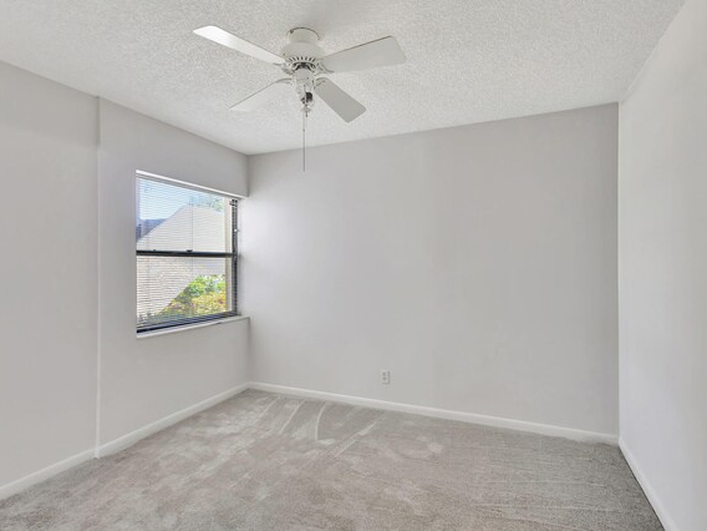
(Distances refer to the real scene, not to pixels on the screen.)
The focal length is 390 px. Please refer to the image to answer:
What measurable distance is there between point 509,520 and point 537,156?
247 centimetres

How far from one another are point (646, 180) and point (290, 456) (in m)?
2.80

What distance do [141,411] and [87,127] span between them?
2085mm

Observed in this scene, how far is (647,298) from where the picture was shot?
2.21 meters

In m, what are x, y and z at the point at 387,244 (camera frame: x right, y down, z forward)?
(0.31, -0.19, 3.58)

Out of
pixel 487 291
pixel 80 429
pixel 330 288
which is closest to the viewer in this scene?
pixel 80 429

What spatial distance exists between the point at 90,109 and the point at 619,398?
4.21 metres

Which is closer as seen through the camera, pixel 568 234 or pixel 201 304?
pixel 568 234

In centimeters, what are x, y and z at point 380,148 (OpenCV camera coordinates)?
(24, -106, 359)

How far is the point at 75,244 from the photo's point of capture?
2606mm

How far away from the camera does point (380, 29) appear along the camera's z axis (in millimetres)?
1889

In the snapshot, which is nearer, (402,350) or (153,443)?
(153,443)

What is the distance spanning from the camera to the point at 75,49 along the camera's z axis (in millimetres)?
2103

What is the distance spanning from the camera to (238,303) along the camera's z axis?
14.0ft

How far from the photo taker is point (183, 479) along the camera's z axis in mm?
2435

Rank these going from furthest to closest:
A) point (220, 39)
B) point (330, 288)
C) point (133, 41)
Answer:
point (330, 288), point (133, 41), point (220, 39)

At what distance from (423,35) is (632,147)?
1565 millimetres

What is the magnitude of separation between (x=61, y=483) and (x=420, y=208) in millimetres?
3149

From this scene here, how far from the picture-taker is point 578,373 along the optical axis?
9.70ft

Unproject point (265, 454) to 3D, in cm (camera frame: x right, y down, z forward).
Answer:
(-61, 132, 276)

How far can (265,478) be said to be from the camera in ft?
8.05

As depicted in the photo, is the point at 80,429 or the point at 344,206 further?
the point at 344,206

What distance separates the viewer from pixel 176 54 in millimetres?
2132
